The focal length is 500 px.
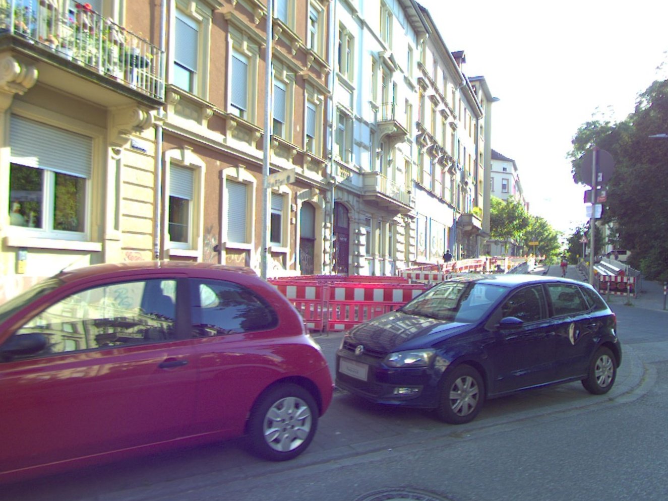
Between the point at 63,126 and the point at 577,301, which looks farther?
the point at 63,126

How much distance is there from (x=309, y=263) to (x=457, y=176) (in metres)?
28.6

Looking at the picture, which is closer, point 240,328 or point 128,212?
point 240,328

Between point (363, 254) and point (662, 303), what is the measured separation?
12.3 metres

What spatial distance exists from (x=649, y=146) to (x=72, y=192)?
27.3 meters

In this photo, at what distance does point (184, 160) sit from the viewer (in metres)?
11.9

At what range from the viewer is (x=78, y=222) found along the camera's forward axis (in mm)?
9636

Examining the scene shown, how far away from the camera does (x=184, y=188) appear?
12.2 meters

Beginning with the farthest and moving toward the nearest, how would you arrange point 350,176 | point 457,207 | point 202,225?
point 457,207 > point 350,176 > point 202,225

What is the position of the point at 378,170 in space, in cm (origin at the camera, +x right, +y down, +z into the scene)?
(225, -391, 2531)

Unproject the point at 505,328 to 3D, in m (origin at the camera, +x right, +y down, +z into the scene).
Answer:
(1.82, 0.79, 5.23)

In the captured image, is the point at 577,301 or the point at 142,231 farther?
the point at 142,231

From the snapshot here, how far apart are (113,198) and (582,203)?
870cm

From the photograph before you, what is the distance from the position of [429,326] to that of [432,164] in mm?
31461

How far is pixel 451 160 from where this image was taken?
40.7m

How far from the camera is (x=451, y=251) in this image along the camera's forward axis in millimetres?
41491

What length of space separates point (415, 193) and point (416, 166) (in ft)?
7.13

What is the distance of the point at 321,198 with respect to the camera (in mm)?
18808

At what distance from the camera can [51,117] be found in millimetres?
8779

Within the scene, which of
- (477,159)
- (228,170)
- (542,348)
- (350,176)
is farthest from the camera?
(477,159)

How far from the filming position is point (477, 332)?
5228mm

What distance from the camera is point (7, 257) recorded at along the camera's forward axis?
797 cm

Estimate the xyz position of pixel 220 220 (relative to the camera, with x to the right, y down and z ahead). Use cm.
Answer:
(-302, -77, 1317)
